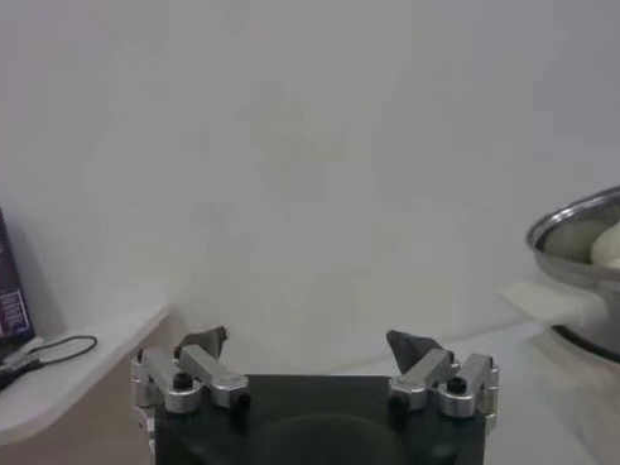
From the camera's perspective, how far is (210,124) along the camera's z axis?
674mm

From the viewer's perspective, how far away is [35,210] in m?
0.724

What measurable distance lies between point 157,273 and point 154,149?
21.5cm

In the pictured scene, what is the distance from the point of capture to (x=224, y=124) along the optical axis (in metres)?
0.672

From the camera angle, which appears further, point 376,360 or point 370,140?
point 376,360

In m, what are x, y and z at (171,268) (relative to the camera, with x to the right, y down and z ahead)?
(-0.246, 0.063, 0.722)

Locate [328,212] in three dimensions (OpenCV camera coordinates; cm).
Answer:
(3.0, -3.2, 68.4)

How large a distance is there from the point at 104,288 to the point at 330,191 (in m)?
0.445

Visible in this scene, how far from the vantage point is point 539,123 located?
24.91 inches

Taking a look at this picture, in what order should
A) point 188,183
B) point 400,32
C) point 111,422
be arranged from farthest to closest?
point 111,422 > point 188,183 > point 400,32

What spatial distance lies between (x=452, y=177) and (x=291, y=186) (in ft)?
0.837

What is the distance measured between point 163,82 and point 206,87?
0.240 ft

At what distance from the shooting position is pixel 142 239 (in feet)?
2.353

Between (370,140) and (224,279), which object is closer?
(370,140)

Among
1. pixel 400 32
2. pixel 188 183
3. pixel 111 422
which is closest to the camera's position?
pixel 400 32

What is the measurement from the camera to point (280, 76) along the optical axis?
0.652m

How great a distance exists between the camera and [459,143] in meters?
0.648

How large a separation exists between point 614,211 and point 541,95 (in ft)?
0.825

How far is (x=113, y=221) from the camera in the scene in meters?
0.716

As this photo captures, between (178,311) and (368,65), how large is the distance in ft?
1.709

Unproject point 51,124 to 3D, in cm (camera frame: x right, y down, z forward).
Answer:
(-44.9, -18.7, 69.5)

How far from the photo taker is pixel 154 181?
698mm
